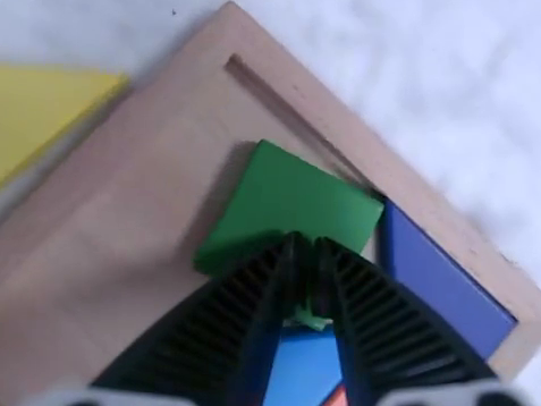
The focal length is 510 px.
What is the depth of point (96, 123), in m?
0.12
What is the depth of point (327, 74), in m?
0.13
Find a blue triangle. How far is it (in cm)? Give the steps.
Location: (416, 262)
Edge pixels: (381, 228), (501, 342)
Size in the image = √((501 - 381)² + (342 - 228)²) = 166 px
Actual size ≈ 4.3 cm
Depth = focal length · actual size / size in the image = 510 · 4.3 / 166 = 13.2 cm
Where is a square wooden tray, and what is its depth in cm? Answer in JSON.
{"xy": [86, 262], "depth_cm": 12.3}
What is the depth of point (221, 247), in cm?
12.4
